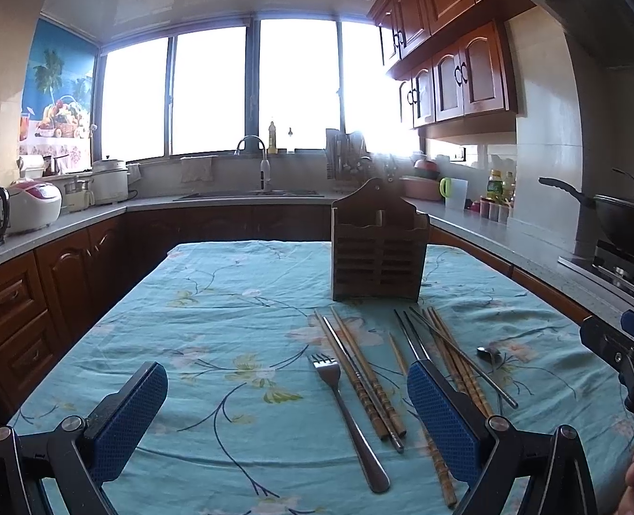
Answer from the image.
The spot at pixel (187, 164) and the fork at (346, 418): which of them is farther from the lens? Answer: Between the spot at pixel (187, 164) and the fork at (346, 418), the one lying at greater depth is the spot at pixel (187, 164).
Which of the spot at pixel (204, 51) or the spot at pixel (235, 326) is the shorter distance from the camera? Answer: Between the spot at pixel (204, 51) and the spot at pixel (235, 326), the one more in the foreground is the spot at pixel (235, 326).
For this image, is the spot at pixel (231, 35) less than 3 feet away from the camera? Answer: no
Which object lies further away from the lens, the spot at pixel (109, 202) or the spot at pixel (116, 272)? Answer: Between the spot at pixel (109, 202) and the spot at pixel (116, 272), the object deeper in the scene is the spot at pixel (109, 202).
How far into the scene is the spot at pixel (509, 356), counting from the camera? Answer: Seen from the camera, the spot at pixel (509, 356) lies at a depth of 1.0 feet.
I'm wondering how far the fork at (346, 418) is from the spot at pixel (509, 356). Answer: Measured point to point, the spot at pixel (509, 356) and the fork at (346, 418) are 0.8 feet apart.
